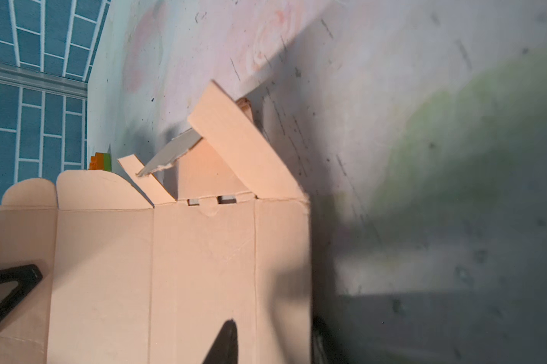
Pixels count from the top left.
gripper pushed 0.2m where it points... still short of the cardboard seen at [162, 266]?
no
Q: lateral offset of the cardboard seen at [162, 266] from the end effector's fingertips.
7.5cm to the left
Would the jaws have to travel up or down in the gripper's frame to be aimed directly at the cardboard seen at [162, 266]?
down
